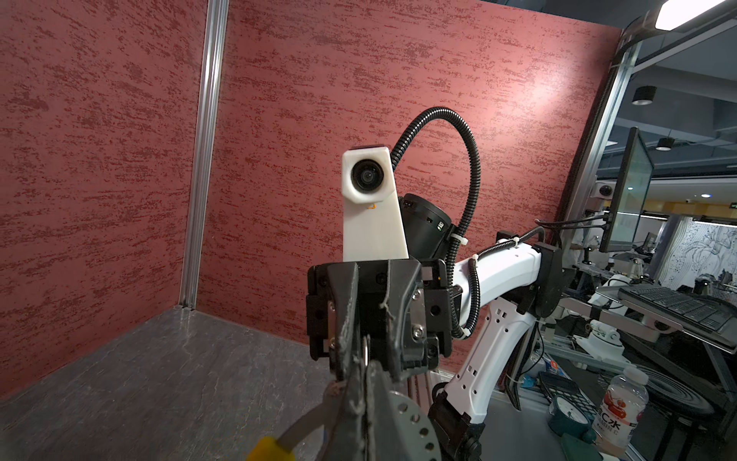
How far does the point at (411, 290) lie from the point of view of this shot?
13.9 centimeters
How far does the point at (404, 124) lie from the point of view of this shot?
70.0 centimeters
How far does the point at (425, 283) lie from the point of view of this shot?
19.6 centimeters
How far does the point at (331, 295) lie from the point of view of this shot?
15.2 centimeters
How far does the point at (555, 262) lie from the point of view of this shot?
40.1 centimeters
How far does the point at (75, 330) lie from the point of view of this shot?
53.6 centimeters
